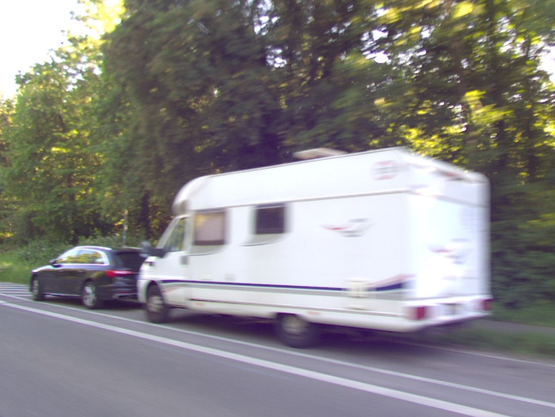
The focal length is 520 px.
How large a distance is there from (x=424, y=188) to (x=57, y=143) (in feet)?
108

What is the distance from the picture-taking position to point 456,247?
701 cm

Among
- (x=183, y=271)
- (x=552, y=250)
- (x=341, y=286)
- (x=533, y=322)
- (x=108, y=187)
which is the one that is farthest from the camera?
(x=108, y=187)

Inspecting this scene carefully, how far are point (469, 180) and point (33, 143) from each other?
110 feet

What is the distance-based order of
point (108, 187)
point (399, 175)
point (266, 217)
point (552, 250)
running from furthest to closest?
point (108, 187) → point (552, 250) → point (266, 217) → point (399, 175)

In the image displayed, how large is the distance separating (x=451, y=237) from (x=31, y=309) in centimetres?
958

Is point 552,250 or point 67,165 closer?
point 552,250

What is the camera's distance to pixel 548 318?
34.0ft

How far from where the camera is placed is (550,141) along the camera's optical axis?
13689 mm

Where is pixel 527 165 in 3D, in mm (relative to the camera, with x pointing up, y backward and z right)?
(1154, -13748, 6845)

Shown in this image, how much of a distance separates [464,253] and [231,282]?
3.65 m

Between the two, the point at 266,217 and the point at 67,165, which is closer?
the point at 266,217

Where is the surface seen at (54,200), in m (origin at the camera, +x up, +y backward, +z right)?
(0.43, -34.47, -13.90)

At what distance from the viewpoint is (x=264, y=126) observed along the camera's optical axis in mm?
17097

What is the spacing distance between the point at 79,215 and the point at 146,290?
2485cm

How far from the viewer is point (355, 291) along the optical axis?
666 cm

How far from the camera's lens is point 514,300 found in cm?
1134

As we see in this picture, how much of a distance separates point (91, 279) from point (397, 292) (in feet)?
29.0

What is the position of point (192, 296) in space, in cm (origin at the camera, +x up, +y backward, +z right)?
(-147, -908, -142)

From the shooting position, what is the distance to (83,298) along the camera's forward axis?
498 inches

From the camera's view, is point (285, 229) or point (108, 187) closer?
point (285, 229)

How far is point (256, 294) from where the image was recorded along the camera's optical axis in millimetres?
8016

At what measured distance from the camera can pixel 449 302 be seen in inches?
262
